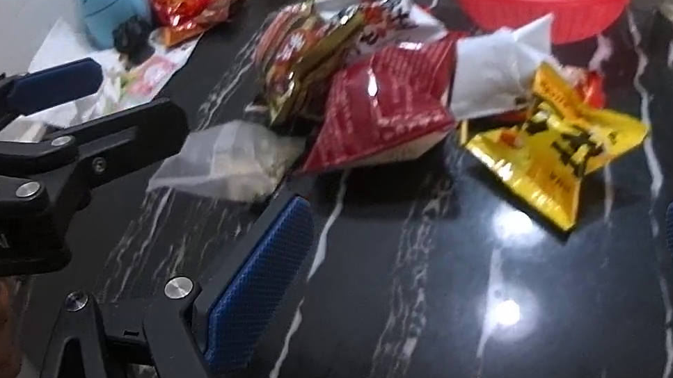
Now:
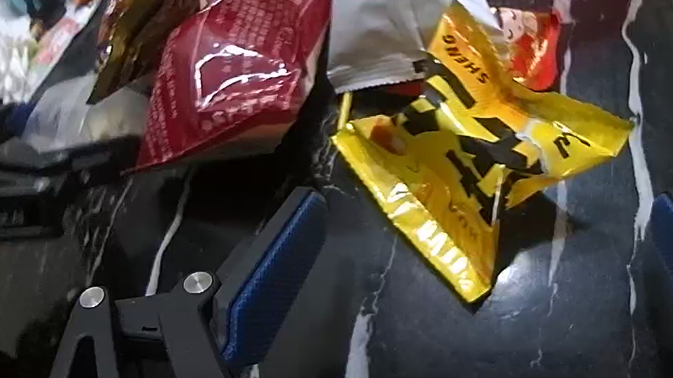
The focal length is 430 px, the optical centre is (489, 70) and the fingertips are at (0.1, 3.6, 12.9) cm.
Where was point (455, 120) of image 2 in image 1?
[557, 125]
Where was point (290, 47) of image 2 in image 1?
[425, 88]
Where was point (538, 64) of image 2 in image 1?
[588, 100]
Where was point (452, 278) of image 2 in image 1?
[552, 218]
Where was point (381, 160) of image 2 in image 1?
[505, 154]
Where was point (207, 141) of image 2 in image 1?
[386, 146]
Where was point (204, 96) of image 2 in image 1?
[384, 117]
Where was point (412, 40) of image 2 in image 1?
[515, 85]
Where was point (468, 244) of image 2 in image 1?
[561, 197]
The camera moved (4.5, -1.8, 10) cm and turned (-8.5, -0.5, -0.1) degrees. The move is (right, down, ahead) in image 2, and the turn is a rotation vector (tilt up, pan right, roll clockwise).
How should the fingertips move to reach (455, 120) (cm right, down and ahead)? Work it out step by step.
Match in image 1: (557, 125)
Lens distortion: small
Corrected for the turn = (557, 125) rotated by (8.5, 0.5, 0.1) degrees = (560, 61)
Disparity in x = 560 - 455 = 105 px
Pixels from centre = 560 - 489 = 71 px
Depth = (focal length * move right - pixels from centre * move ahead) / disparity = (430 * 4.5 - 71 * 10) / 105 = (1935 - 710) / 105 = 1225 / 105 = 11.7 cm
Right of the camera = (x - centre x) * depth / focal length = (455 - 489) * 11.7 / 430 = -0.9 cm
Down from the camera = (y - centre y) * depth / focal length = (120 - 70) * 11.7 / 430 = 1.4 cm
From the fingertips = (right, down, depth) - fingertips = (-0.9, 1.4, 11.7) - (0.1, 3.6, 12.9) = (-1.0, -2.2, -1.2) cm
Between the fingers? no
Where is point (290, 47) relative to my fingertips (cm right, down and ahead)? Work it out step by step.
Match in image 1: (425, 88)
Lens distortion: too large to triangulate
Depth by eye ≈ 15.7 cm
Right of the camera ≈ -7.9 cm
Down from the camera ≈ -0.9 cm
From the fingertips = (right, down, depth) - fingertips = (-7.9, -0.9, 15.7) - (0.1, 3.6, 12.9) = (-8.0, -4.5, 2.8) cm
Between the fingers? no
